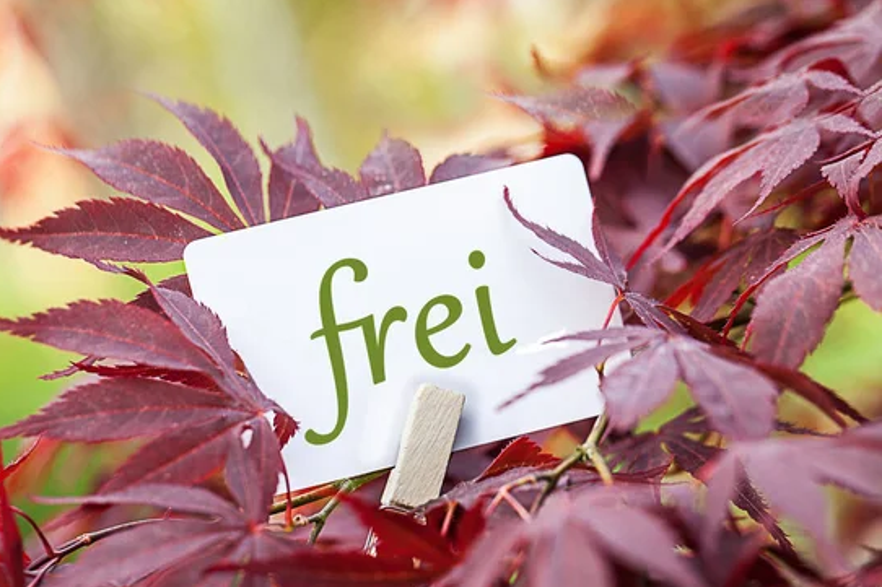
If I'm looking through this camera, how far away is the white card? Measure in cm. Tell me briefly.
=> The white card sits 26.7 centimetres from the camera.
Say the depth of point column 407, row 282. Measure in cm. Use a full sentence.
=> The distance between the lens and point column 407, row 282 is 26.8 centimetres.
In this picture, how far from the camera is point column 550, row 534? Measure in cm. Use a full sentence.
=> In camera coordinates, point column 550, row 534 has a depth of 18.9 centimetres.
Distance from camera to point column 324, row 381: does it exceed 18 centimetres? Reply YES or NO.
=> YES.
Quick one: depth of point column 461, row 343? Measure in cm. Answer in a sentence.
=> The distance from the camera to point column 461, row 343 comes out to 26.9 centimetres.
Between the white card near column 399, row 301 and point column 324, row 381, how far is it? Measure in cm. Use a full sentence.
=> The distance from point column 324, row 381 to the white card near column 399, row 301 is 2.3 centimetres.
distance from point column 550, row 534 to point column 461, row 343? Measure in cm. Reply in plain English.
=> Straight-line distance, point column 550, row 534 to point column 461, row 343: 8.5 centimetres.
